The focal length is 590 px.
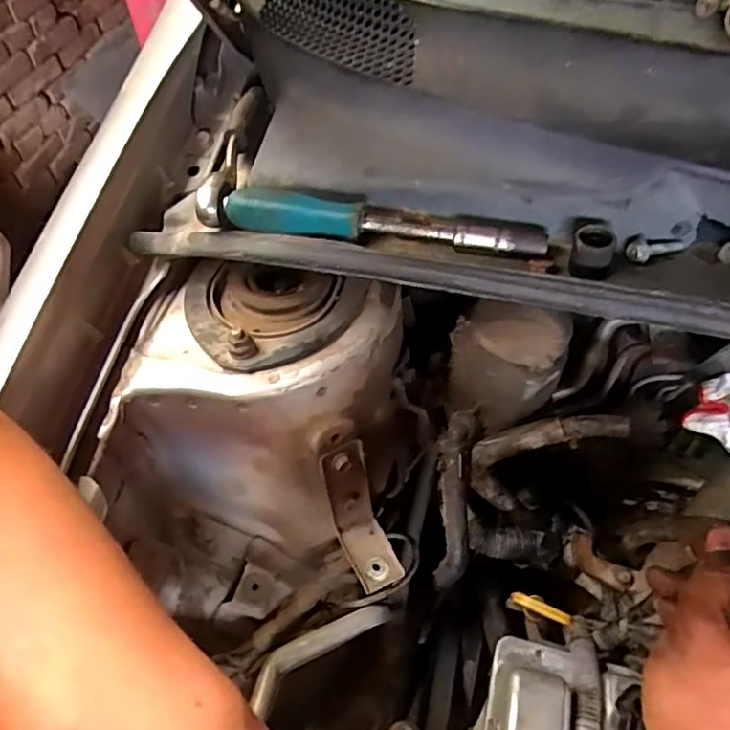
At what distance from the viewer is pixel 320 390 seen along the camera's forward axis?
36.7cm

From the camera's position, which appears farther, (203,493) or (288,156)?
(203,493)

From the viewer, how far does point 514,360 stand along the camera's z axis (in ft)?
1.271

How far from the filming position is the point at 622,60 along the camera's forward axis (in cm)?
30.4

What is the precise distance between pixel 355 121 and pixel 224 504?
293 mm

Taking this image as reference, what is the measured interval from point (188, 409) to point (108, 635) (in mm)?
180

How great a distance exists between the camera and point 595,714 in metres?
0.353

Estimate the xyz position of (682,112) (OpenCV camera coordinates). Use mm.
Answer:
(154, -122, 290)

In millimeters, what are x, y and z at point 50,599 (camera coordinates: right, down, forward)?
(-111, 83, 209)

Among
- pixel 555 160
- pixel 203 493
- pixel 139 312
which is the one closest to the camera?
pixel 555 160

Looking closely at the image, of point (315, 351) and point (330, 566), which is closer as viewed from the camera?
point (315, 351)

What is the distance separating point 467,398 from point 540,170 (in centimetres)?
18.4

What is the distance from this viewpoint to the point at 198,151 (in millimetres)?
441

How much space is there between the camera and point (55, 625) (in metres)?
0.203

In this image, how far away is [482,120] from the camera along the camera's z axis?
1.073 feet

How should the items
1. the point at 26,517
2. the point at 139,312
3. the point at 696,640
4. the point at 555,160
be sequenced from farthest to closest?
1. the point at 139,312
2. the point at 555,160
3. the point at 696,640
4. the point at 26,517

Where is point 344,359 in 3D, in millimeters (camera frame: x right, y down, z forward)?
(-13, -4, 371)

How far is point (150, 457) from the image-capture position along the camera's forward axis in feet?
1.344

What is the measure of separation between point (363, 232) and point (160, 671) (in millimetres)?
238

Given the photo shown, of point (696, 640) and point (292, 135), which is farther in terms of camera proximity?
point (292, 135)

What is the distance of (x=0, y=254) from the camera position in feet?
5.313

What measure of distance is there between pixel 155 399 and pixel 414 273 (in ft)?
0.596

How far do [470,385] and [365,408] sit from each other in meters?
0.086
